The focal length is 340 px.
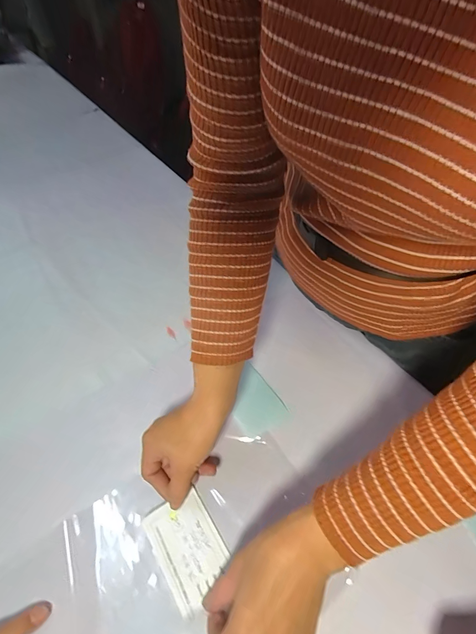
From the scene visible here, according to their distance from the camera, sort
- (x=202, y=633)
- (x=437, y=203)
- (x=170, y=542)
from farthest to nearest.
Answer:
(x=170, y=542) > (x=202, y=633) > (x=437, y=203)

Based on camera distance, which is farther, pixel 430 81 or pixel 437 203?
pixel 437 203

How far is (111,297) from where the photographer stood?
1.216 meters

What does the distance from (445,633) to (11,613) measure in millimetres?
375

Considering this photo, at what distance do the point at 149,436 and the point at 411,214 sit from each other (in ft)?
0.976

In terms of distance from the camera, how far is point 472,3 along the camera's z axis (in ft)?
0.432

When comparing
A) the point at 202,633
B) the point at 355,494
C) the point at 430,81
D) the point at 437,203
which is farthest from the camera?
the point at 202,633

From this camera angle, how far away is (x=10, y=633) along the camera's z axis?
283 mm

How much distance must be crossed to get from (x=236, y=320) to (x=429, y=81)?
0.215 metres

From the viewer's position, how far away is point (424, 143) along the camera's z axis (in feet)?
0.576

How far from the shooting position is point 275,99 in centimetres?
20.3

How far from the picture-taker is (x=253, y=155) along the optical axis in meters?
0.279

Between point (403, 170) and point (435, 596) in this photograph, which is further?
point (435, 596)

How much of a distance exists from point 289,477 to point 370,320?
7.86 inches

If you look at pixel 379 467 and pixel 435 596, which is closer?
pixel 379 467

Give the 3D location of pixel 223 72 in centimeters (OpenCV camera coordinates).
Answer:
(-1.0, -16.1, 22.2)

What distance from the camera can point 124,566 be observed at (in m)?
0.320

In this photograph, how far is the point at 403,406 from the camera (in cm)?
41.0

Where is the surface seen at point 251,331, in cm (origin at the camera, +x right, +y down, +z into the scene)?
(1.3, 1.5, 33.7)

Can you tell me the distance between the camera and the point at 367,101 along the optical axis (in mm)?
178

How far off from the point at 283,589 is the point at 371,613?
119mm

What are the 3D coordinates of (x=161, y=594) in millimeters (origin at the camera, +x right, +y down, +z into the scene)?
(-70, 254, 308)

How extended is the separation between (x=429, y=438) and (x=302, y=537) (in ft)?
0.389
